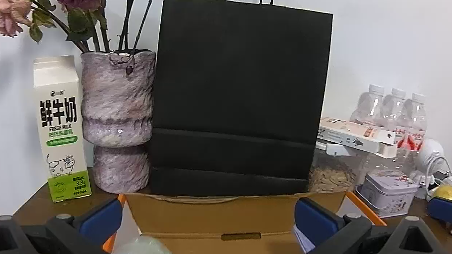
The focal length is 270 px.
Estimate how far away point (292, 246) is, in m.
0.35
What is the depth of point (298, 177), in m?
0.42
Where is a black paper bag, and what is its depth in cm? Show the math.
Position in the image: (241, 72)
Edge pixels: (153, 94), (321, 107)
Apparent size = sqrt((321 - 153)^2 + (107 - 94)^2) = 169 px
Actual size: about 25.2 cm
Distance = focal length * actual size / apparent size = 270 * 25.2 / 169 = 40.3 cm
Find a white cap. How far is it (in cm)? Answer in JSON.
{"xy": [374, 88], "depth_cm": 45.2}
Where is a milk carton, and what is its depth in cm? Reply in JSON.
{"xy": [57, 98], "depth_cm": 35.7}
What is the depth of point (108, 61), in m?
0.36
